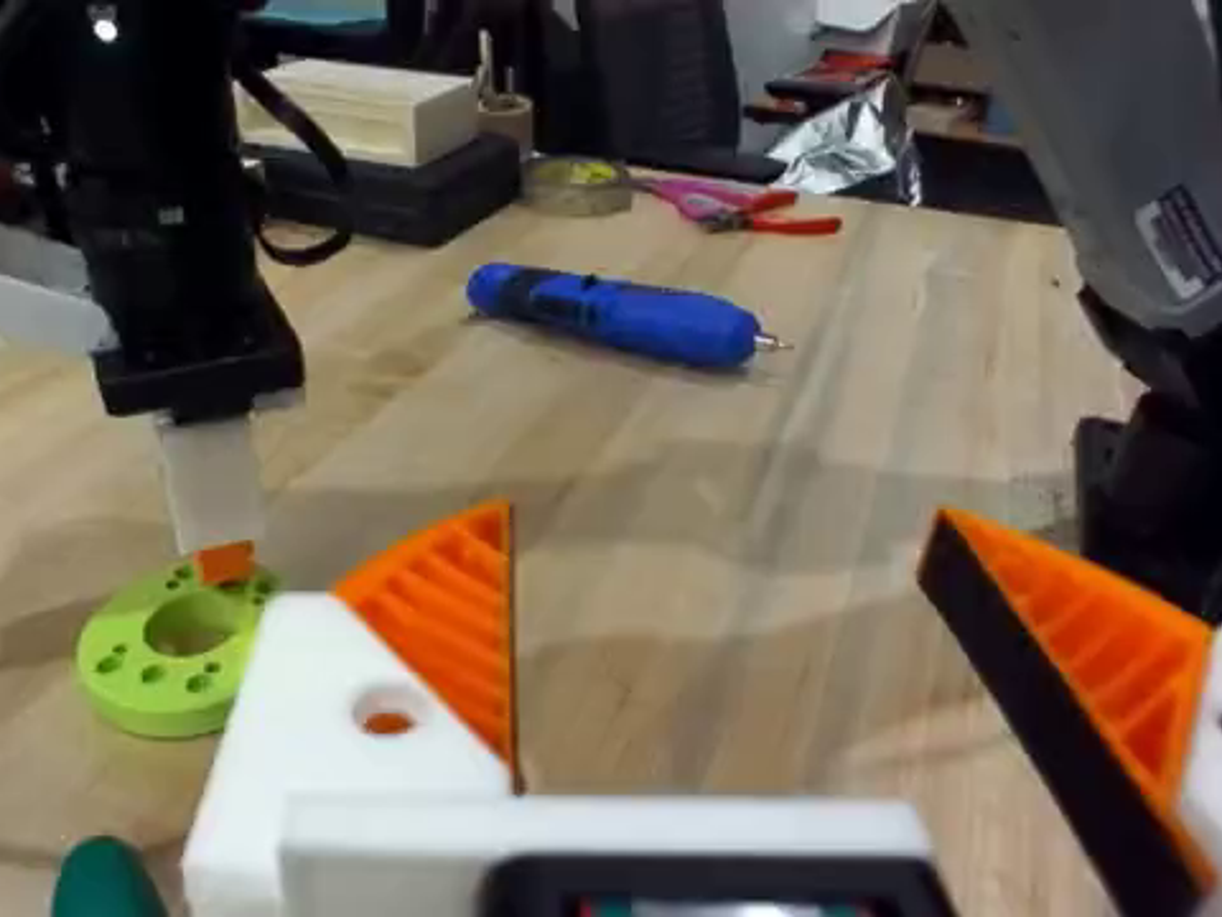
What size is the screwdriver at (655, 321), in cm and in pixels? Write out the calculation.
Physical size ≈ 21.6 cm
Endpoints: (470, 284), (777, 346)
Size in the image = √((777 - 470)² + (346 - 284)²) = 313 px
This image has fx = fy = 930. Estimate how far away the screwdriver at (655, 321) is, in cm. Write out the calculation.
Distance from the camera = focal length · physical size / size in the image = 930 · 21.6 / 313 = 64.2 cm
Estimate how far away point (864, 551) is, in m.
0.45
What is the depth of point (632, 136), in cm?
144.4
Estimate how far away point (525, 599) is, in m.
0.42
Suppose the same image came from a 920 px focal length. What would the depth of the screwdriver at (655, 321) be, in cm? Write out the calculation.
Distance from the camera = focal length · physical size / size in the image = 920 · 21.6 / 313 = 63.5 cm
